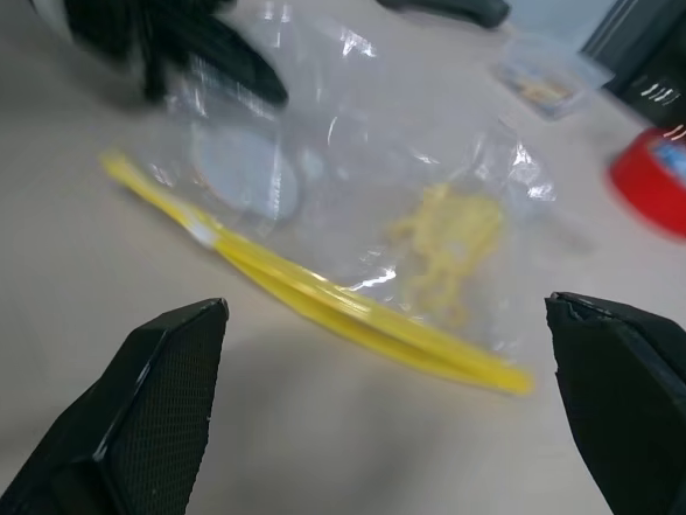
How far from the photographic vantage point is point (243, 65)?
21.0 cm

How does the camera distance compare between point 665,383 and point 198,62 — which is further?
point 198,62

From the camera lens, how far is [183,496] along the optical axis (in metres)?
0.075

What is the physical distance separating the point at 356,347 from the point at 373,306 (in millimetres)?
24

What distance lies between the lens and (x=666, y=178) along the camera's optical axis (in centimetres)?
40.3

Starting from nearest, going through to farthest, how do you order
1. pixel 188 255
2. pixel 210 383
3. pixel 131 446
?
pixel 131 446
pixel 210 383
pixel 188 255

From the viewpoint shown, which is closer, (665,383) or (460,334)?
(665,383)

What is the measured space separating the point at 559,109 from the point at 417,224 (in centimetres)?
36.2

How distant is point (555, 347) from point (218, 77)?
0.618 ft

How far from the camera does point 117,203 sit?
20.4 cm

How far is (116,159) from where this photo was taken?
0.218 meters

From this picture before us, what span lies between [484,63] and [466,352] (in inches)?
17.21

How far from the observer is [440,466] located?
0.587ft

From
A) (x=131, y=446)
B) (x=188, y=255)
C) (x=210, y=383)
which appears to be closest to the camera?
(x=131, y=446)

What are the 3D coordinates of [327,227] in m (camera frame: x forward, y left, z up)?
(0.242, 0.008, 0.016)

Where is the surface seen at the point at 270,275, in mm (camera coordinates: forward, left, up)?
(210, 33, -8)

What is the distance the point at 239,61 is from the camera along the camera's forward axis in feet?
0.686

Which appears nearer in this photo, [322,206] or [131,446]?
[131,446]

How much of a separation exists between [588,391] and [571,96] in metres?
0.551

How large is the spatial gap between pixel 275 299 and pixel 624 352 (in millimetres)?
154

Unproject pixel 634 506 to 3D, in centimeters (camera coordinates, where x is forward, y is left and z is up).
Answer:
(6.8, -4.4, -3.7)

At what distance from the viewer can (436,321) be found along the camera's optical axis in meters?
0.227

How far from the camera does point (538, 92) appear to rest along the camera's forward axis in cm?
50.9
